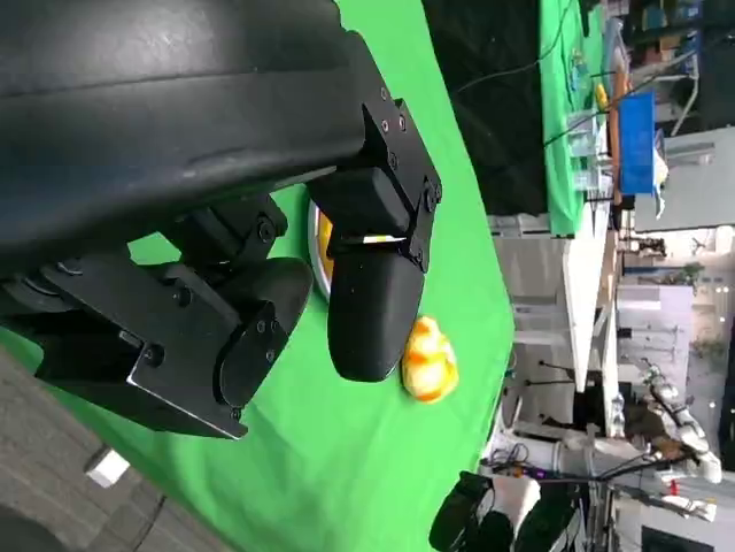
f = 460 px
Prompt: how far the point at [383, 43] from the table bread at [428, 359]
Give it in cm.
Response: About 36.6 cm apart.

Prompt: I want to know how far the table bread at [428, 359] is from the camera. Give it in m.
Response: 0.524 m from the camera.

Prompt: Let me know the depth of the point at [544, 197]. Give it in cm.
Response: Close to 108.4 cm.

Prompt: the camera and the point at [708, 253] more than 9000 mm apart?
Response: Nope

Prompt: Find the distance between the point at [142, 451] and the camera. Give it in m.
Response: Depth: 0.298 m.

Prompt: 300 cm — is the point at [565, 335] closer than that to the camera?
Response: Yep

